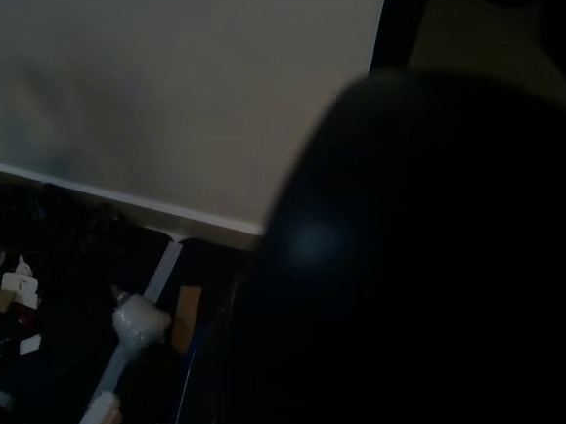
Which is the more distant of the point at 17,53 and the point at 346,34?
point at 17,53
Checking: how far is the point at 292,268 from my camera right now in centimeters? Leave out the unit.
11.1
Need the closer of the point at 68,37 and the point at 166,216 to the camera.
point at 68,37
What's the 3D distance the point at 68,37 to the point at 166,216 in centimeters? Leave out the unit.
35.6
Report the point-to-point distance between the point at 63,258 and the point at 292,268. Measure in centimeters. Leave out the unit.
69.3
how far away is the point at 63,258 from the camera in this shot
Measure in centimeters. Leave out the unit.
68.1
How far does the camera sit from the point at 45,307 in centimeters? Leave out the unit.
66.2
